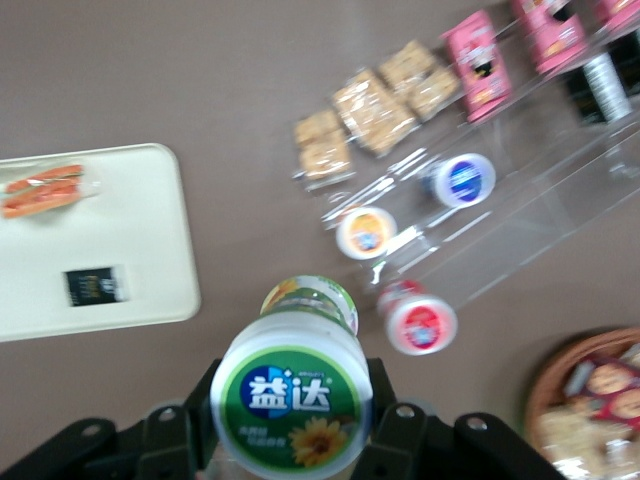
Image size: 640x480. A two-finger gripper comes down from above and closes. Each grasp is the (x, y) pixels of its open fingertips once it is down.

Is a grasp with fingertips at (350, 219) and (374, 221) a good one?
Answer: No

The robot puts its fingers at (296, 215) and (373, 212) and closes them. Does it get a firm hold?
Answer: No

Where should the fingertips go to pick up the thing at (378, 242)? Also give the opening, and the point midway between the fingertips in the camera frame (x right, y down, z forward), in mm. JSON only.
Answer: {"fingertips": [[338, 255], [386, 205]], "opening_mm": 79, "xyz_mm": [43, -12, 436]}

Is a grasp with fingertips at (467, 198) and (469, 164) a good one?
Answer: No

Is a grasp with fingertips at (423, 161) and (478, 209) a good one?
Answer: Yes

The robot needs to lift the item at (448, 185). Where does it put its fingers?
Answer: [[454, 215], [455, 148]]

